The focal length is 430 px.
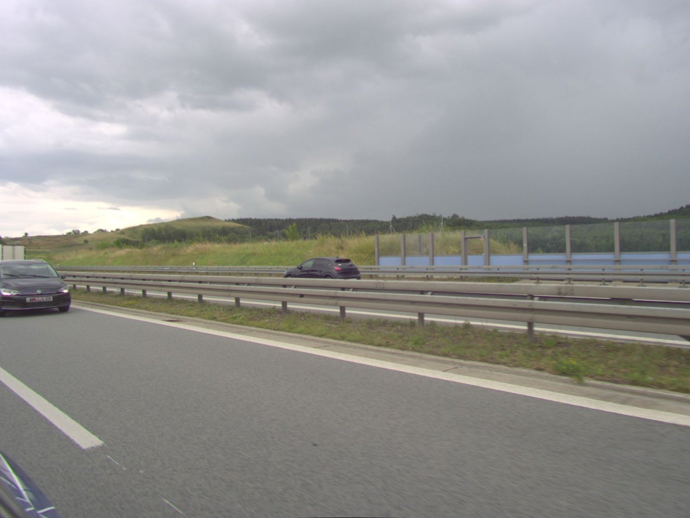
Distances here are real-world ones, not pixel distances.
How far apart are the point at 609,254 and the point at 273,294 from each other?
15.7m

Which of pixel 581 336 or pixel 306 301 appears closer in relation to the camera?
pixel 581 336

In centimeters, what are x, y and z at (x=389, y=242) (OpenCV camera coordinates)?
(324, -112, 3105)

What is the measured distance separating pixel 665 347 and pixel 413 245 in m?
23.7

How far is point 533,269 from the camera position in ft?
64.3

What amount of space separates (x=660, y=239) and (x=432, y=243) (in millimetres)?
12971

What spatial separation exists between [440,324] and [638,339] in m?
3.15

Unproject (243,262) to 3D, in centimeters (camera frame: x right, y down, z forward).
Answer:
(-961, 28, 4087)

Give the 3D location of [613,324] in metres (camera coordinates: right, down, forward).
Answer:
(3.46, 0.82, 5.48)

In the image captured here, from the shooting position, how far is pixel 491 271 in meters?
22.1

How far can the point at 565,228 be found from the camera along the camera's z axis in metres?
19.8

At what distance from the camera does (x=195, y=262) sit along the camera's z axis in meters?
46.9

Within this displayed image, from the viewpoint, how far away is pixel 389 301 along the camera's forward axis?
8023mm

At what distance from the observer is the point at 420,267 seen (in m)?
25.2

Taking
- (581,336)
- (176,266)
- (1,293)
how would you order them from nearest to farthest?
(581,336), (1,293), (176,266)

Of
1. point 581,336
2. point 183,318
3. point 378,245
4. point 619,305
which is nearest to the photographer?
point 619,305

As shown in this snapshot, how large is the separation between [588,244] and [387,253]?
1323 centimetres

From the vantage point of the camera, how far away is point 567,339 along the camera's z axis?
652cm

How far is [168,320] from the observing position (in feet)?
38.7

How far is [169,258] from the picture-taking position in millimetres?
52586

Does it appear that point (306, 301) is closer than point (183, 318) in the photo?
Yes

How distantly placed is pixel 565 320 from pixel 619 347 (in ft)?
2.56
